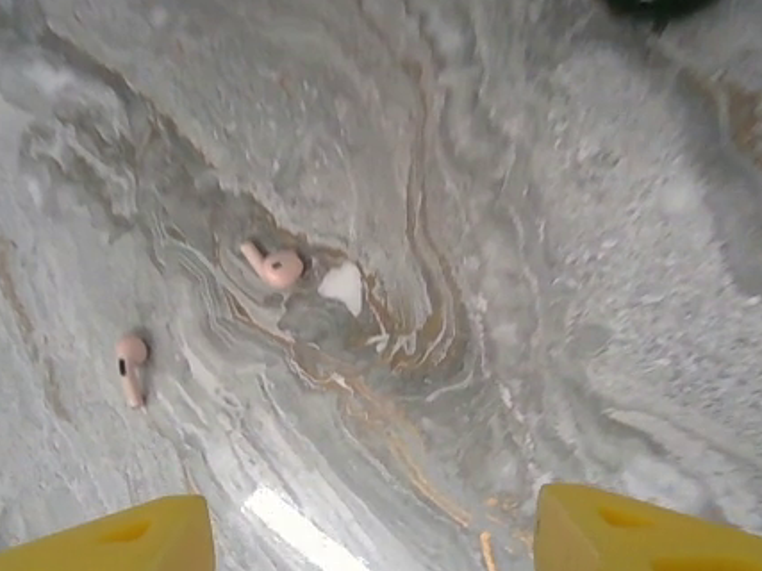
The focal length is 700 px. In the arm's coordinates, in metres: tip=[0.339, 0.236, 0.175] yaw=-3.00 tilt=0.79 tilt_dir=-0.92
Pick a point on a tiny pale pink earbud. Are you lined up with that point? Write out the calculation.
Tiny pale pink earbud: at (131, 347)
Where the gripper would land, going straight down: (582, 457)
Error right in the picture ≈ -0.193 m
Error up in the picture ≈ 0.047 m
Picture right, in the arm's axes = (cos(yaw), sin(yaw)) = (cos(-3.00), sin(-3.00)) = (-0.990, -0.141)
Picture up, in the arm's axes = (-sin(yaw), cos(yaw)) = (0.141, -0.990)
Move = error right × picture right + error up × picture up = -0.193 × (-0.990, -0.141) + 0.047 × (0.141, -0.990) = (0.198, -0.019) m
New position = tip + move = (0.339, 0.236) + (0.198, -0.019) = (0.537, 0.217) m
Length of the move = √(0.198² + (-0.019)²) = 0.199 m
Lined up (within 0.02 m)? 0.199 ≥ 0.02, so no
